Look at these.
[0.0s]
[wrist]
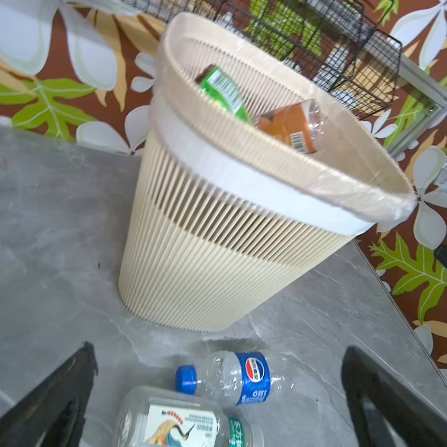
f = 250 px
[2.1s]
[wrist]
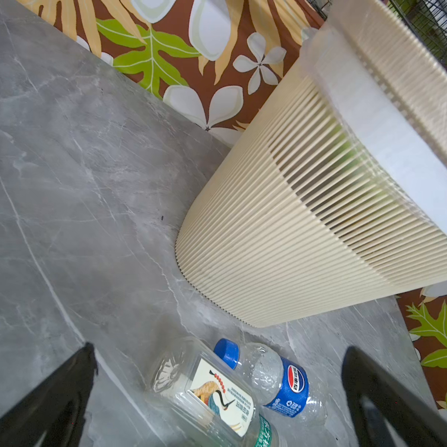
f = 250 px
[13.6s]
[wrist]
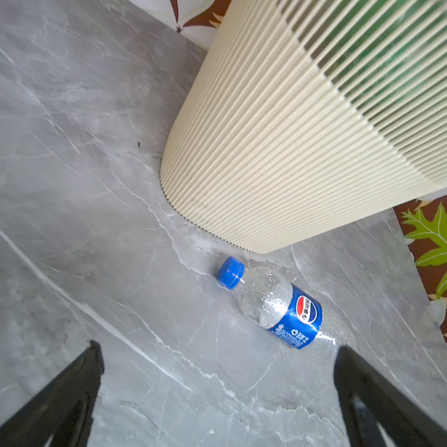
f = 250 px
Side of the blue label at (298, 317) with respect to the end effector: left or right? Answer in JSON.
{"estimate": "right"}

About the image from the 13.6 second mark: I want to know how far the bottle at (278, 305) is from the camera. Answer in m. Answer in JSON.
{"estimate_m": 0.26}

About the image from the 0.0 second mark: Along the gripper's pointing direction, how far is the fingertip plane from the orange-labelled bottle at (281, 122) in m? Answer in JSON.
{"estimate_m": 0.25}

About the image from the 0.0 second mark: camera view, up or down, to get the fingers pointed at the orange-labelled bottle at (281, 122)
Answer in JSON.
{"estimate": "up"}

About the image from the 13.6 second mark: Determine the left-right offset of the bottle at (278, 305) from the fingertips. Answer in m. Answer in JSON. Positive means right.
{"right_m": 0.07}

